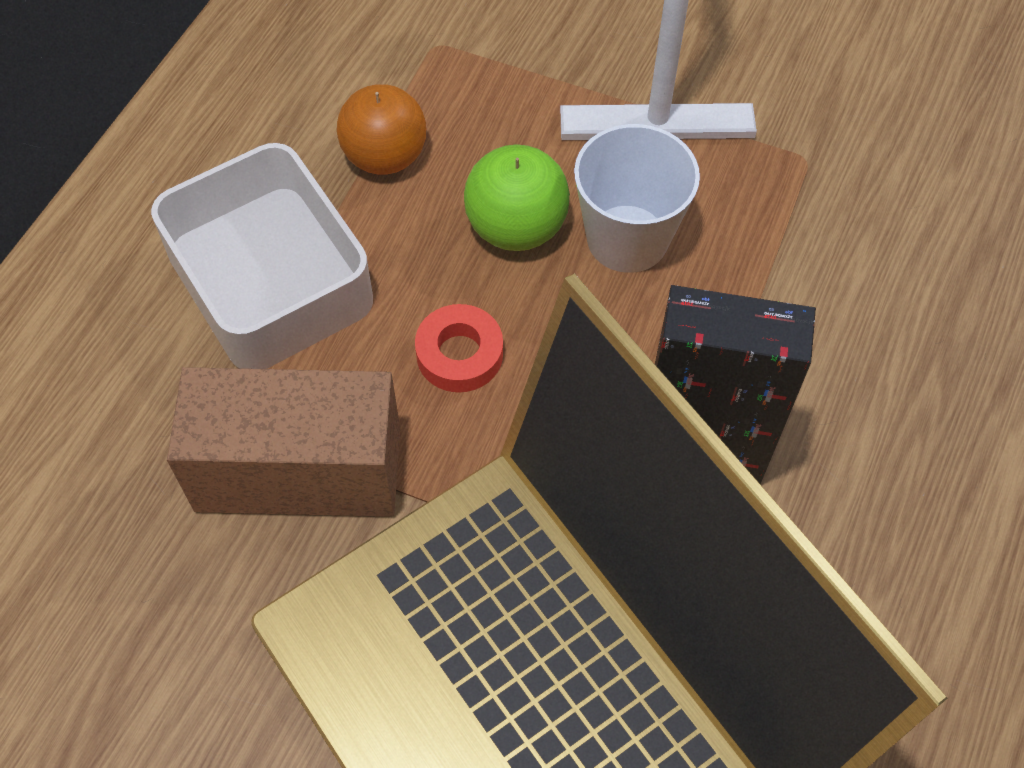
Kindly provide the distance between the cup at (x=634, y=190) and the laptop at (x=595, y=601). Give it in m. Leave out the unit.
0.338
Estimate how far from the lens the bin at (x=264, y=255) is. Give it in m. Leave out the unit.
1.019
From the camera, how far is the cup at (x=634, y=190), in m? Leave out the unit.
1.029
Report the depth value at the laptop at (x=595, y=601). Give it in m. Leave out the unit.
0.875
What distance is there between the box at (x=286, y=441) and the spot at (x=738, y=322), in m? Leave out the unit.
0.299
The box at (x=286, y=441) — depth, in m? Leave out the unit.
0.849
